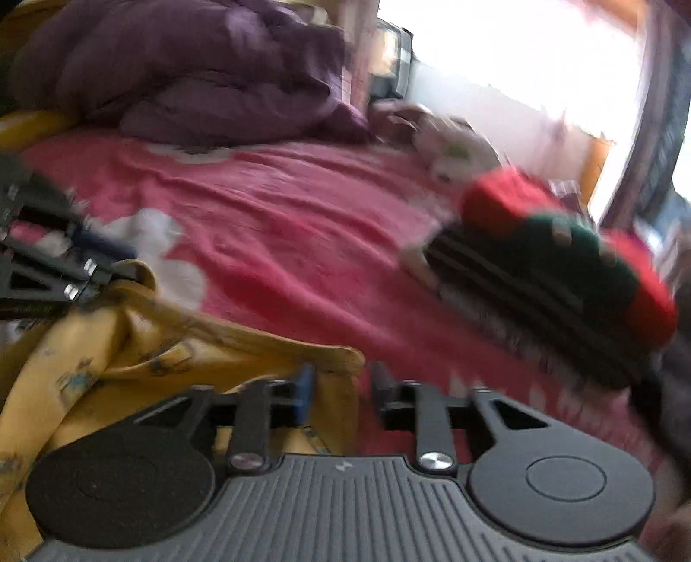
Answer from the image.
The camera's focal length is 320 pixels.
Input: Compute the depth of point column 191, row 482 in camera coordinates. In mm, please.
Output: 46 millimetres
Input: Would you say point column 464, row 173 sits under 260 millimetres away from the camera? (Y/N)
Output: N
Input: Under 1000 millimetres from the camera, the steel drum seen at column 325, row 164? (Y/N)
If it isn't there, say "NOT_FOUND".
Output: NOT_FOUND
